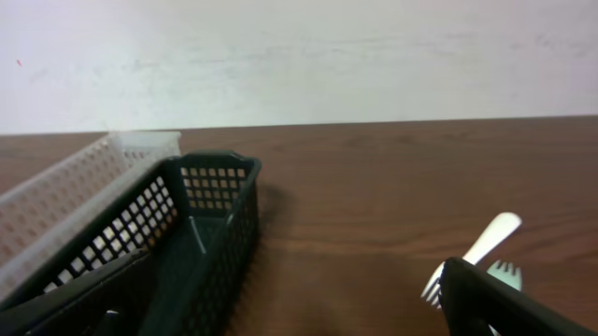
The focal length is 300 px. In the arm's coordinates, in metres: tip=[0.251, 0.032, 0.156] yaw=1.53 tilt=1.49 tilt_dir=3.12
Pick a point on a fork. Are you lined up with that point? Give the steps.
Fork: pixel (505, 223)
Where the gripper would land if lowered vertically: below the image
Gap right in the image ≈ 0.200 m
Gap up in the image ≈ 0.189 m
Image right, in the arm's axes = (cos(yaw), sin(yaw)) = (cos(1.53), sin(1.53)) = (0.041, 0.999)
Image up, in the arm's axes = (-sin(yaw), cos(yaw)) = (-0.999, 0.041)
Move = gap right × image right + gap up × image up = 0.200 × (0.041, 0.999) + 0.189 × (-0.999, 0.041) = (-0.181, 0.208) m
New position = tip + move = (0.251, 0.032) + (-0.181, 0.208) = (0.070, 0.240) m
Distance to move = √((-0.181)² + 0.208²) = 0.276 m
Lined up (within 0.02 m)? 0.276 ≥ 0.02, so no
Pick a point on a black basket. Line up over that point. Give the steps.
Black basket: pixel (183, 216)
Where the gripper would land if lowered vertically: below the image
Gap right in the image ≈ -0.169 m
Gap up in the image ≈ 0.235 m
Image right, in the arm's axes = (cos(yaw), sin(yaw)) = (cos(1.53), sin(1.53)) = (0.041, 0.999)
Image up, in the arm's axes = (-sin(yaw), cos(yaw)) = (-0.999, 0.041)
Move = gap right × image right + gap up × image up = -0.169 × (0.041, 0.999) + 0.235 × (-0.999, 0.041) = (-0.242, -0.159) m
New position = tip + move = (0.251, 0.032) + (-0.242, -0.159) = (0.009, -0.127) m
Distance to move = √((-0.242)² + (-0.159)²) = 0.290 m
Already lined up (within 0.02 m)? 0.290 ≥ 0.02, so no
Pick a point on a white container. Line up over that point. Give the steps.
White container: pixel (52, 204)
Where the gripper would land if lowered vertically: below the image
Gap right in the image ≈ -0.316 m
Gap up in the image ≈ 0.226 m
Image right, in the arm's axes = (cos(yaw), sin(yaw)) = (cos(1.53), sin(1.53)) = (0.041, 0.999)
Image up, in the arm's axes = (-sin(yaw), cos(yaw)) = (-0.999, 0.041)
Move = gap right × image right + gap up × image up = -0.316 × (0.041, 0.999) + 0.226 × (-0.999, 0.041) = (-0.239, -0.306) m
New position = tip + move = (0.251, 0.032) + (-0.239, -0.306) = (0.012, -0.274) m
Distance to move = √((-0.239)² + (-0.306)²) = 0.388 m
Already lined up (within 0.02 m)? 0.388 ≥ 0.02, so no
